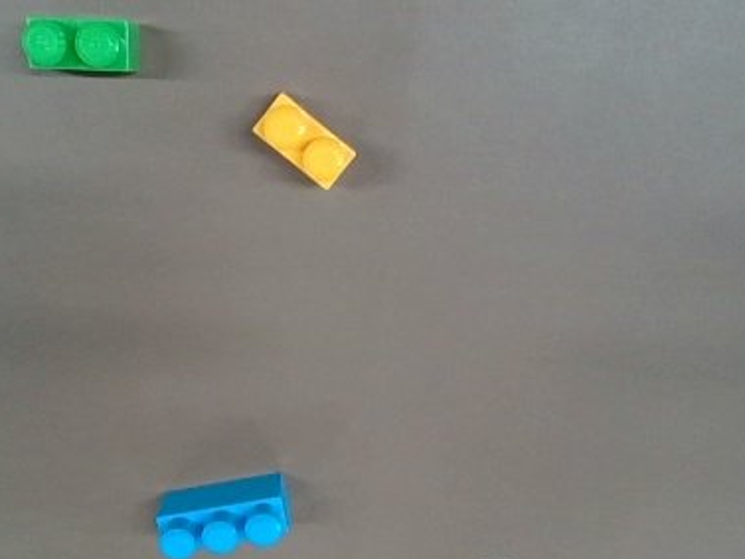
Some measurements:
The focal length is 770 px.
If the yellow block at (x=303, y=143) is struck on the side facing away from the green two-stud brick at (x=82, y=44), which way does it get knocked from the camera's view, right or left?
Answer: Left.
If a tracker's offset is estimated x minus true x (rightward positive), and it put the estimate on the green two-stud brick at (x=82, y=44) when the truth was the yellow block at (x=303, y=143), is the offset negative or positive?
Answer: Negative.
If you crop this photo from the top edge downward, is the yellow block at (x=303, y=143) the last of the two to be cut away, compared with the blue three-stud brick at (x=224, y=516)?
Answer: No.
